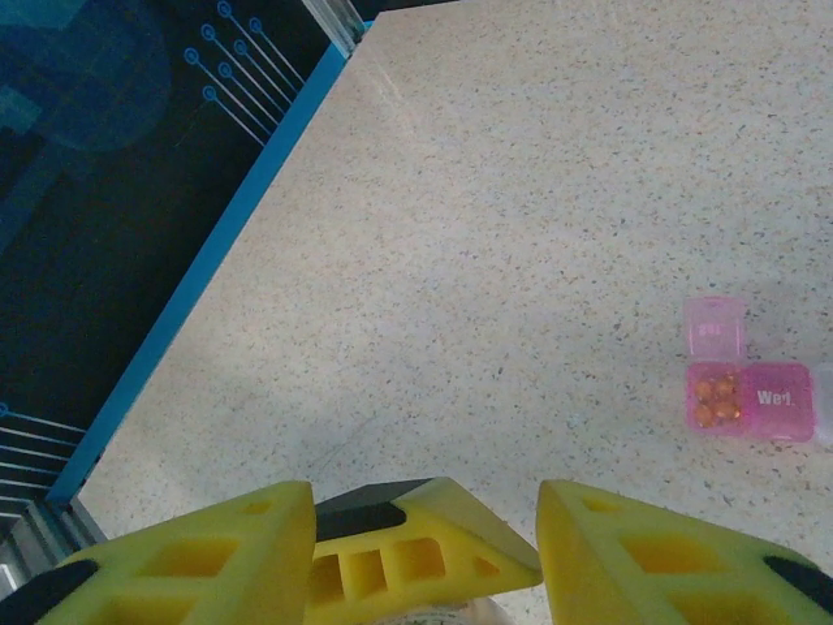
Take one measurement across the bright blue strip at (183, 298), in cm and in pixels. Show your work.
Real size ~ 68.0 cm
Edge pixels: (57, 500), (337, 53)
Size in the image = sqrt((337 - 57)**2 + (500 - 53)**2) = 527 px
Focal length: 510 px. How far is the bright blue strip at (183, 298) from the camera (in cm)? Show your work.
Distance = focal length * real size / size in the image = 510 * 68.0 / 527 = 65.8 cm
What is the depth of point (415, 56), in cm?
59.7
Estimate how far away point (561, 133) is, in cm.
43.7
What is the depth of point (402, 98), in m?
0.573
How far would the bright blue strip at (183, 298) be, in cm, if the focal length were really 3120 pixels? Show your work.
Distance = focal length * real size / size in the image = 3120 * 68.0 / 527 = 402.6 cm
